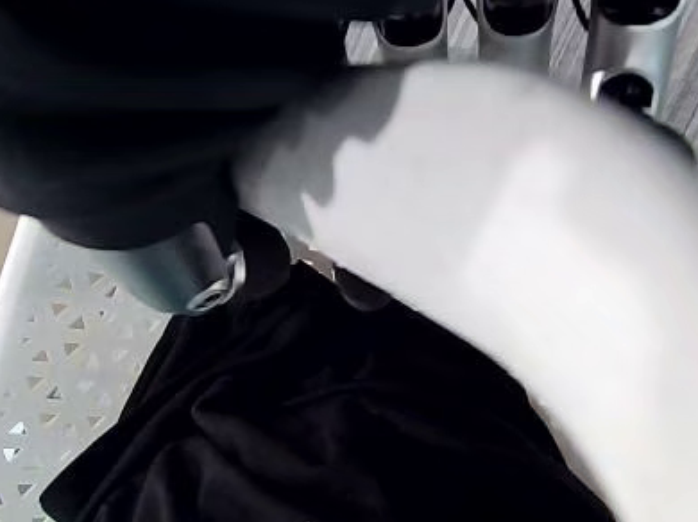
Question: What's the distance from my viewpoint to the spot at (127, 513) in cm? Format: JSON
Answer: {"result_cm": 15.9}

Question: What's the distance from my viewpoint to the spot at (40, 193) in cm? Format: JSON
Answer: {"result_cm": 6.4}

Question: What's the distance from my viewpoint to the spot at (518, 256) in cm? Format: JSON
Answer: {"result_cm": 7.0}

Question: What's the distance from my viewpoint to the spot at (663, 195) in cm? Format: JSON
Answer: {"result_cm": 6.3}

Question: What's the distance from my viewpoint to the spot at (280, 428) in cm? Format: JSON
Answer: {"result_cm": 15.6}

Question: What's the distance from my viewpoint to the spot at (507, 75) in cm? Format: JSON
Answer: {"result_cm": 6.8}

